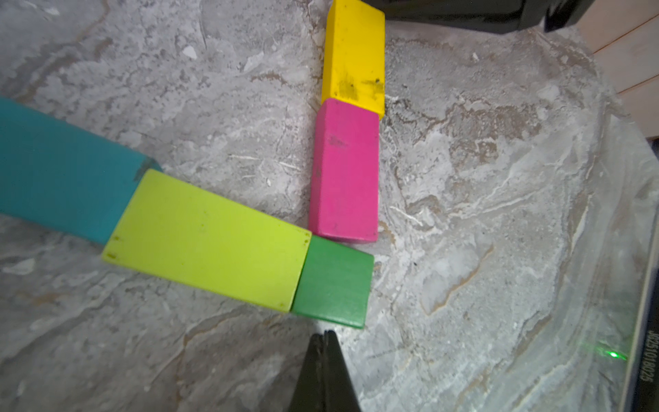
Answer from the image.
- Can you tell whether the matte magenta brick is broader than 2.7 inches? Answer yes or no.
- No.
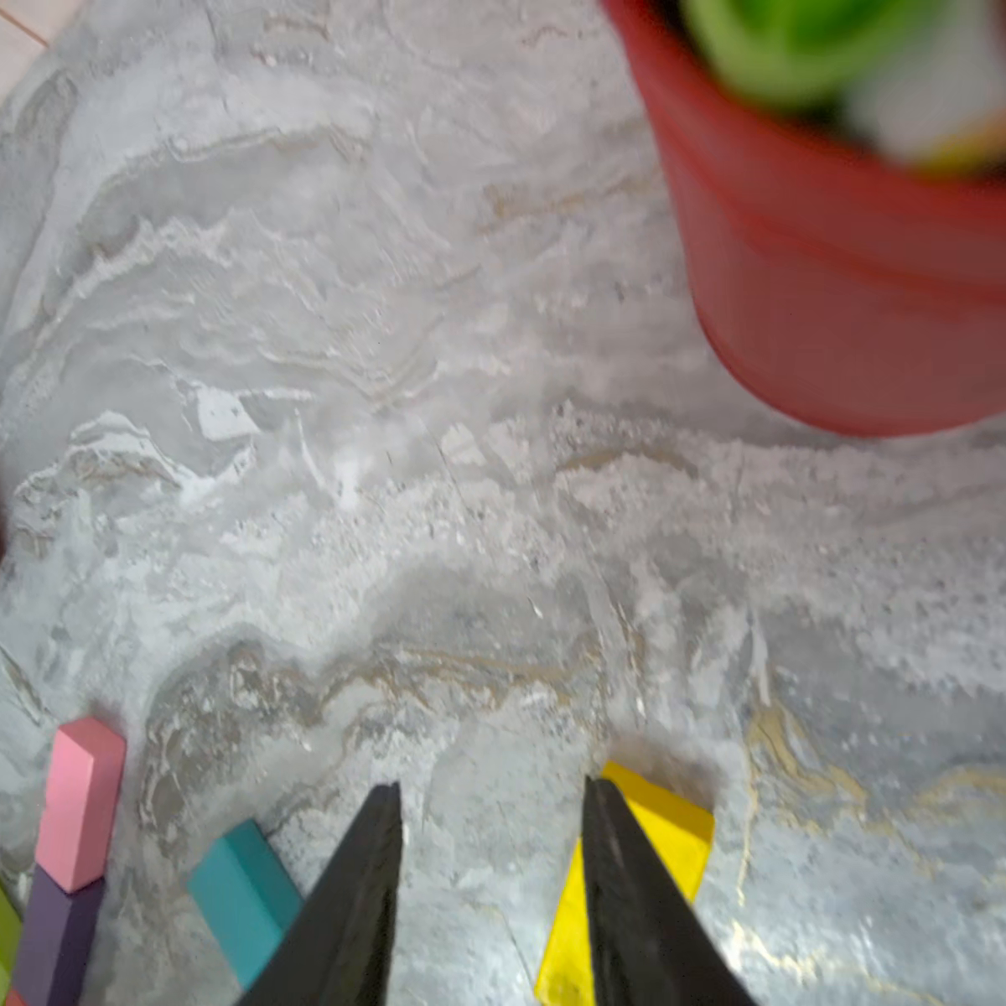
- Can you tell whether the pink brick located at (90, 749) is broader than 0.52 inches? Answer yes or no.
- Yes.
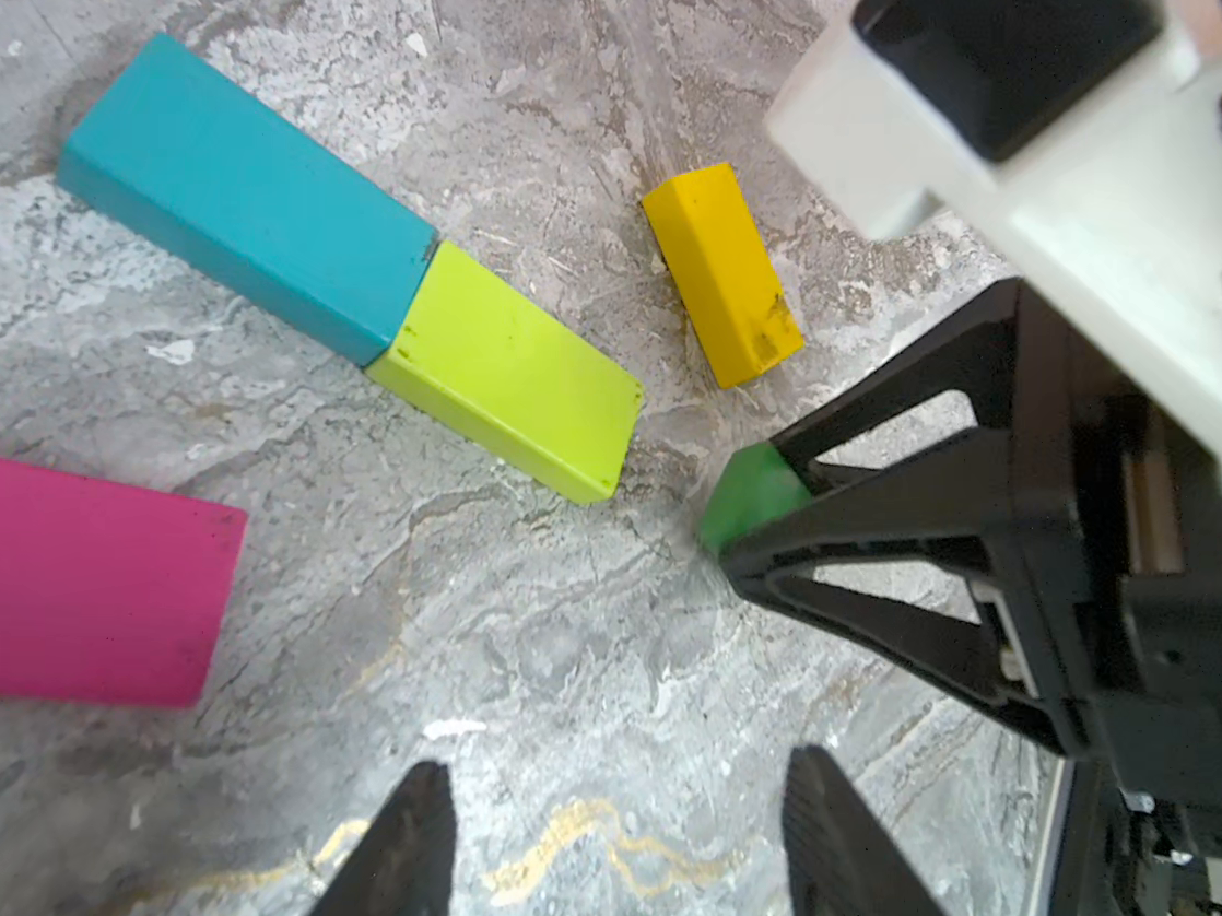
- Can you tell whether the teal block located at (184, 155) is broader than 0.6 inches? Answer yes or no.
- Yes.
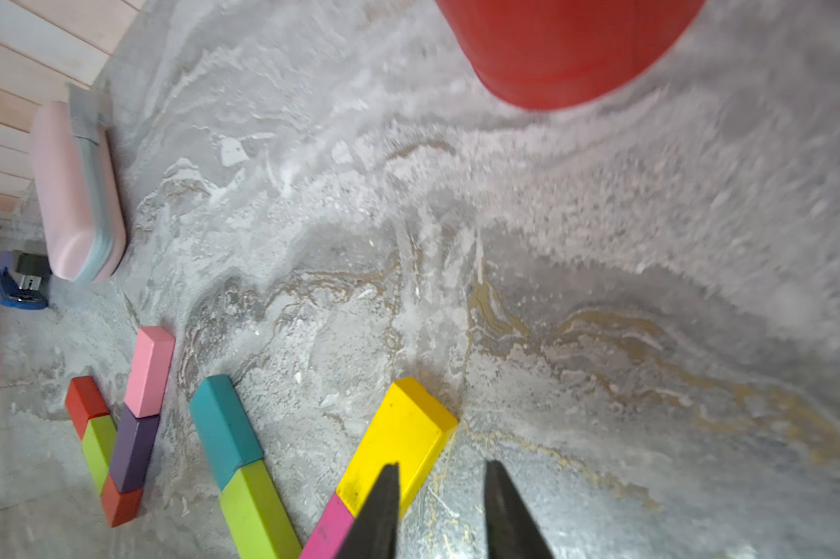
- Can you tell whether the teal brick located at (226, 434) is broader than 3 inches? Answer yes or no.
- No.
